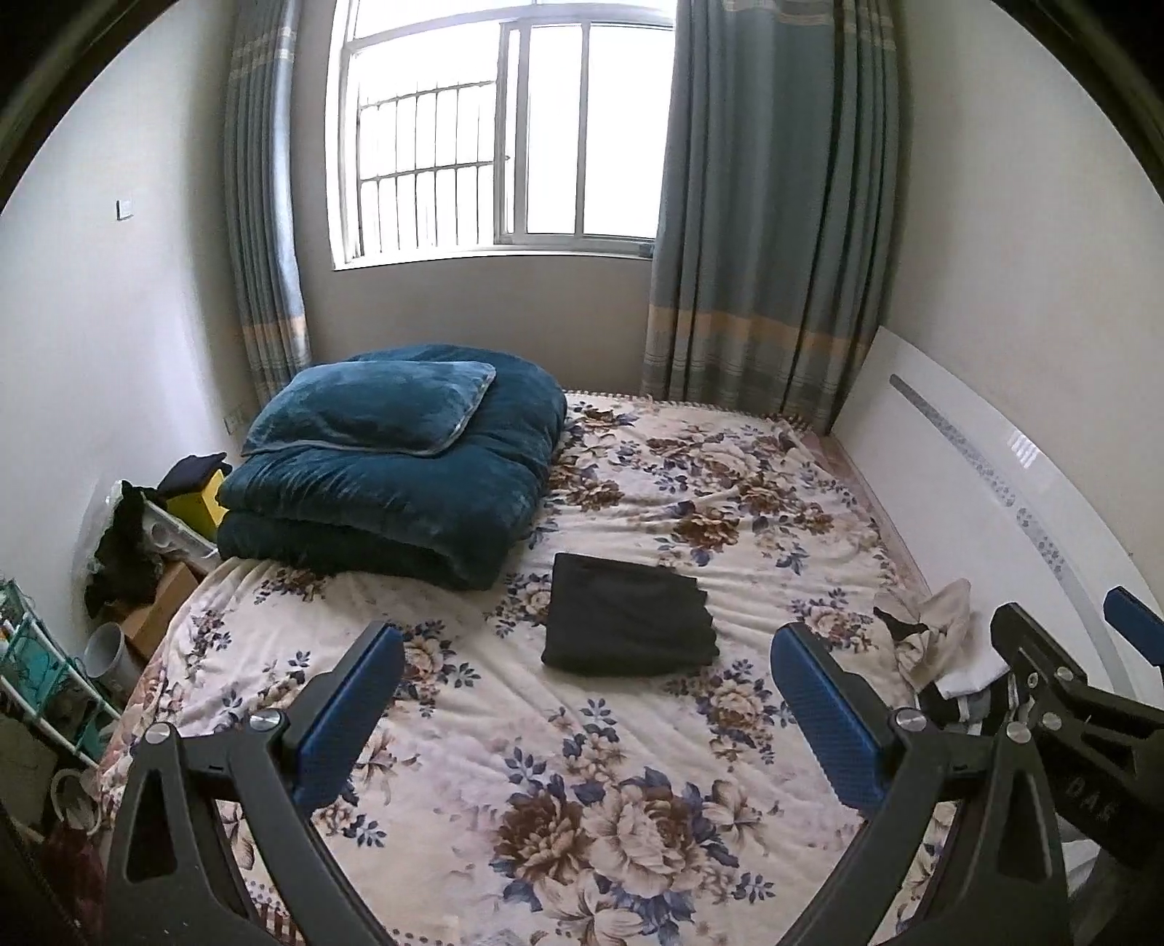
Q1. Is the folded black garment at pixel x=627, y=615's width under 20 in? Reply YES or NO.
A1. YES.

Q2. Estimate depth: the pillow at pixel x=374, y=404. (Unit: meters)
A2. 1.002 m.

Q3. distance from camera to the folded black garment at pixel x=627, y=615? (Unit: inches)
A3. 33.1 in.

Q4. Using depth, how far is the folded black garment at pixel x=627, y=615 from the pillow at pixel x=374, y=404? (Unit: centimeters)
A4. 77.6 cm.

